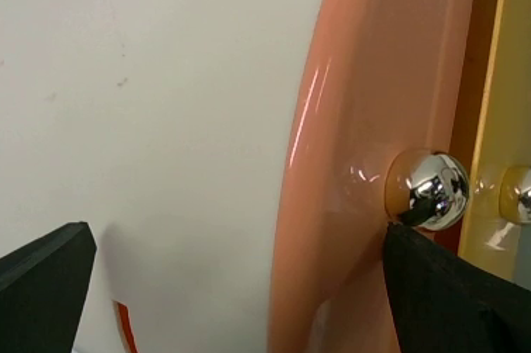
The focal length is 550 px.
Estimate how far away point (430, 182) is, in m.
0.142
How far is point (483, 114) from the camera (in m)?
0.172
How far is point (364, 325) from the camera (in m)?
0.150
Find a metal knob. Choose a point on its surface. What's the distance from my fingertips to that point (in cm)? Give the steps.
Where the fingertips would meet: pixel (232, 235), depth ≈ 14.9 cm
Metal knob: pixel (426, 194), depth ≈ 14.3 cm
Forward = object depth - fingertip depth = 14.3 - 14.9 = -0.6 cm
Right of the fingertips ≈ 5.0 cm
Down from the fingertips ≈ -1.1 cm
Straight-line distance = √(forward² + right² + down²) = √((-0.6)² + 5.0² + (-1.1)²) = 5.2 cm
